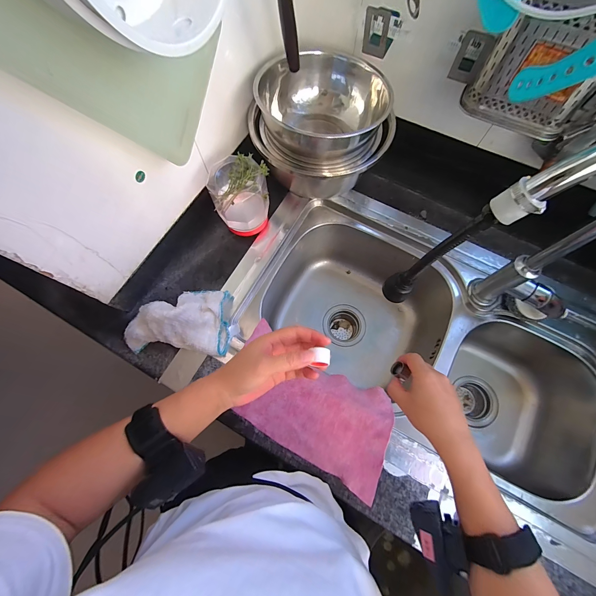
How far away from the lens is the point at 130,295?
1.735 ft

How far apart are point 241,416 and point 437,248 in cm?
39.9

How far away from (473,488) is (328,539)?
0.159m

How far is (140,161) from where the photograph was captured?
0.415m

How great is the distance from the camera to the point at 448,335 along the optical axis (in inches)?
22.34

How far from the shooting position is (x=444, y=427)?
0.319 metres

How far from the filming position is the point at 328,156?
0.539m

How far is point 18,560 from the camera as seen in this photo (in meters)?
0.196

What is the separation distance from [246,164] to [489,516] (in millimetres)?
565

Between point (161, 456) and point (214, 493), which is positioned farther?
point (214, 493)

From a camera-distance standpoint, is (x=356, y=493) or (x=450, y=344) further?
(x=450, y=344)

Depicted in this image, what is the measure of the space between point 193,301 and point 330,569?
1.352 ft

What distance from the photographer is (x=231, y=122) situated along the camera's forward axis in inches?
21.42

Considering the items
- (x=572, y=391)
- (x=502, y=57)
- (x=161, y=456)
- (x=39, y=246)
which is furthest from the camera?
(x=572, y=391)

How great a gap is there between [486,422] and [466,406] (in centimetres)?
7.1

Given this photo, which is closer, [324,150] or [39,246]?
[39,246]

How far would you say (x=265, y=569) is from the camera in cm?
21.9

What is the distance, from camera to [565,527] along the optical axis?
45.1cm

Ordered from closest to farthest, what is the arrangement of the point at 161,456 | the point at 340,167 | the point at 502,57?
the point at 161,456, the point at 502,57, the point at 340,167

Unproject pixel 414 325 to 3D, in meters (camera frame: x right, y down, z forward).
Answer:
(0.292, 0.069, 0.714)

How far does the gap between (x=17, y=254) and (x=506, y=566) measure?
0.592m

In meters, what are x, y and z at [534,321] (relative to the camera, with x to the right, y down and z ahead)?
(0.459, 0.046, 0.551)

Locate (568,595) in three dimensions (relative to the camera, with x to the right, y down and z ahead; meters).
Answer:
(0.396, 0.436, 0.416)
